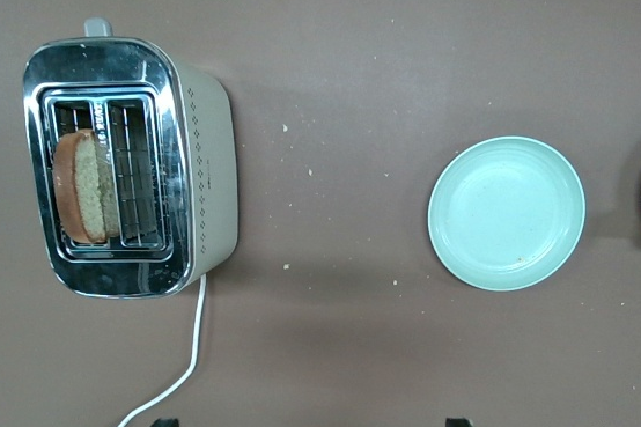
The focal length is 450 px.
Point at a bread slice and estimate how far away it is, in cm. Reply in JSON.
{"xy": [82, 172], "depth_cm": 39.6}
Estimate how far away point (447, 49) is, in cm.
55.5
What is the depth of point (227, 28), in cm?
56.3
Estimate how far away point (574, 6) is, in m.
0.537
